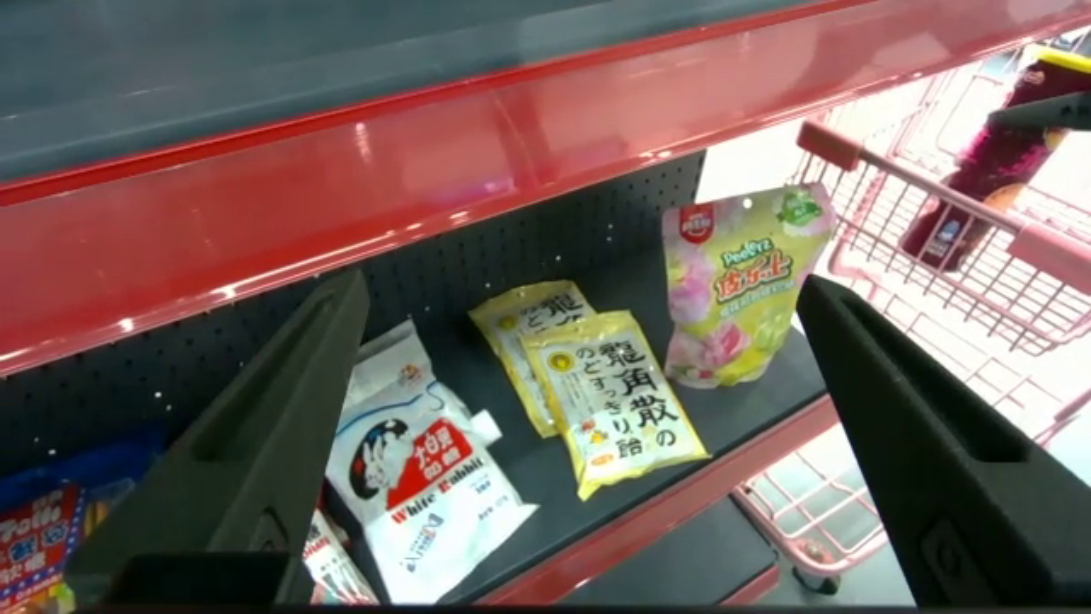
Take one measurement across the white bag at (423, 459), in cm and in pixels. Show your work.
Physical span ~ 12.0 cm
Opposite edges: (347, 504), (474, 430)
Span in pixels = sqrt((474 - 347)**2 + (504 - 430)**2) = 147 px
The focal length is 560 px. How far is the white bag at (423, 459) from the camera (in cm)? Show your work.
Depth = focal length * physical span / span in pixels = 560 * 12.0 / 147 = 45.7 cm
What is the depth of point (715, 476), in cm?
54.6
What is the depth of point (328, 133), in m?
0.145
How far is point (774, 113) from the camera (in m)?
0.207
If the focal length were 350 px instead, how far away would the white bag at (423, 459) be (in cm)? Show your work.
Depth = focal length * physical span / span in pixels = 350 * 12.0 / 147 = 28.6 cm
